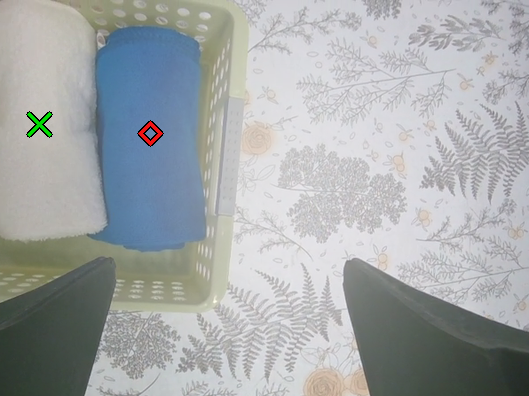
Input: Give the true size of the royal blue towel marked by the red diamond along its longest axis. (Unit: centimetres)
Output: 15.5 cm
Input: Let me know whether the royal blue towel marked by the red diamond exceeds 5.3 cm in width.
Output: Yes
